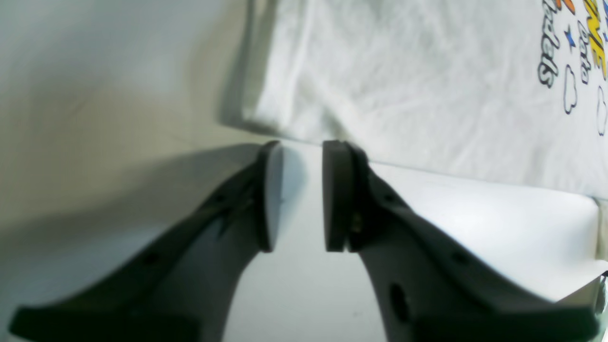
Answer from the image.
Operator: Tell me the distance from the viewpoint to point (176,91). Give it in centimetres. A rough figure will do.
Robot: approx. 10 centimetres
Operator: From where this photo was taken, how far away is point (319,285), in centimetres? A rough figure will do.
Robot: approx. 13 centimetres
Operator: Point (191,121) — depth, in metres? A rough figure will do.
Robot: approx. 0.10 metres
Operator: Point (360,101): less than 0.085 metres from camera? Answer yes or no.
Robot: no
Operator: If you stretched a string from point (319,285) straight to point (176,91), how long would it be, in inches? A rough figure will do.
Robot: approx. 4 inches
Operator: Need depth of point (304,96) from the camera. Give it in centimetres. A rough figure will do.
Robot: approx. 12 centimetres
